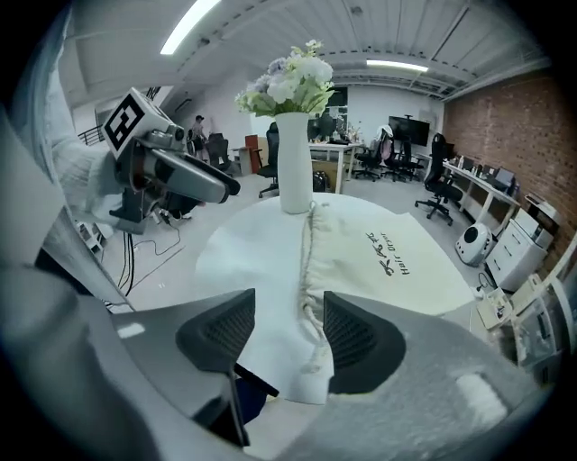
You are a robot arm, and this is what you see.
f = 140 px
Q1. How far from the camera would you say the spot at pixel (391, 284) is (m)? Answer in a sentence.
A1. The z-distance from the camera to the spot at pixel (391, 284) is 0.162m.

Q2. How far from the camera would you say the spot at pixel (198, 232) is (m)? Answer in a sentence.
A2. The z-distance from the camera to the spot at pixel (198, 232) is 1.526m.

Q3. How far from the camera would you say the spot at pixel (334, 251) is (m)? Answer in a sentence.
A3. The z-distance from the camera to the spot at pixel (334, 251) is 0.225m.

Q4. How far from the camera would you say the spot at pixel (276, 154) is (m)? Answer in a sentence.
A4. The z-distance from the camera to the spot at pixel (276, 154) is 1.966m.

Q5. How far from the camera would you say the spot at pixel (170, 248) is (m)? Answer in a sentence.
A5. The z-distance from the camera to the spot at pixel (170, 248) is 1.297m.

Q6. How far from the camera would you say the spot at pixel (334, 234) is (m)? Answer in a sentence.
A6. The z-distance from the camera to the spot at pixel (334, 234) is 0.265m.

